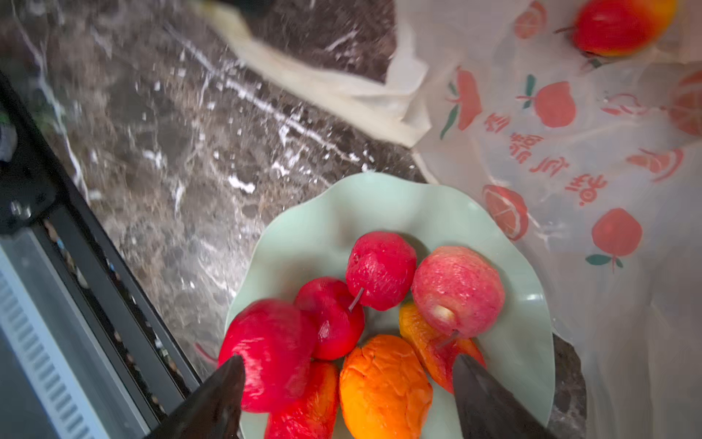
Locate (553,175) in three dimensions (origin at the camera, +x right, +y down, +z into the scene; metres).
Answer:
(0.208, -0.046, 0.247)

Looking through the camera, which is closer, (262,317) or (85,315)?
(262,317)

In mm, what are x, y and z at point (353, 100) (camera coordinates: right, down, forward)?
(7, -126, 269)

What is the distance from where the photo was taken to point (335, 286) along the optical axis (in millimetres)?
192

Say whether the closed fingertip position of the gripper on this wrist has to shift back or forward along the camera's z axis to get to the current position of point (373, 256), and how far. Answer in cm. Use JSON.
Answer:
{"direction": "forward", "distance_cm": 8.9}

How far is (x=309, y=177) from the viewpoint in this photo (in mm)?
257

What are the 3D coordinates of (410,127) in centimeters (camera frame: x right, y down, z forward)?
(6.7, -9.6, 26.2)

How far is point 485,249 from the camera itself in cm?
18.4

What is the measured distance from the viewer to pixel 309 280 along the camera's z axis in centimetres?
21.4

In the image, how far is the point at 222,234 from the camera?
252mm

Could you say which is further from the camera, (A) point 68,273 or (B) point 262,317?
(A) point 68,273

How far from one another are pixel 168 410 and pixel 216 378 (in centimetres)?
23.5

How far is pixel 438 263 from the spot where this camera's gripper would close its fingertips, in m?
0.097

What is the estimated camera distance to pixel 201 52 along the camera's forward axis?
0.934 feet

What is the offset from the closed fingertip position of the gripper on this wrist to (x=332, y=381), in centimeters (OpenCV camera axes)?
(-1.2, 5.7, 8.6)

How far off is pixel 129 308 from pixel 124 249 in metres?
0.056

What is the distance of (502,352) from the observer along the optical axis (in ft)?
0.590

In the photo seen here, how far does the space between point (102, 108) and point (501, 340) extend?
1.480 feet

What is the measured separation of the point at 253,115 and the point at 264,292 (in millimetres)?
184

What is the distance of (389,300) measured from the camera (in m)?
0.184

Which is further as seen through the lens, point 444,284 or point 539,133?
point 539,133

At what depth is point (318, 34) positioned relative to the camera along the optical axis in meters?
0.282

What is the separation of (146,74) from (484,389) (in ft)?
1.317

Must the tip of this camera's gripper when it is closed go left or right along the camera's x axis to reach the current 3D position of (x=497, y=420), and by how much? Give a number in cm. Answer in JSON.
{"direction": "right", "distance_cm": 3.7}

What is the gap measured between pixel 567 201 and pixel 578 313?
0.325 ft
